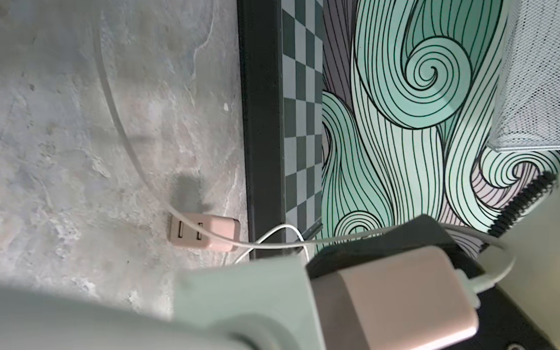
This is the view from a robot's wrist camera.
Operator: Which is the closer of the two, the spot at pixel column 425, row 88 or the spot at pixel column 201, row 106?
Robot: spot at pixel column 201, row 106
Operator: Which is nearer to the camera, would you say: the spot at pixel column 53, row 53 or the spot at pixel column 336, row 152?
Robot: spot at pixel column 53, row 53
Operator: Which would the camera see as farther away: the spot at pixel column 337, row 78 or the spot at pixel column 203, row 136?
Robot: spot at pixel column 337, row 78
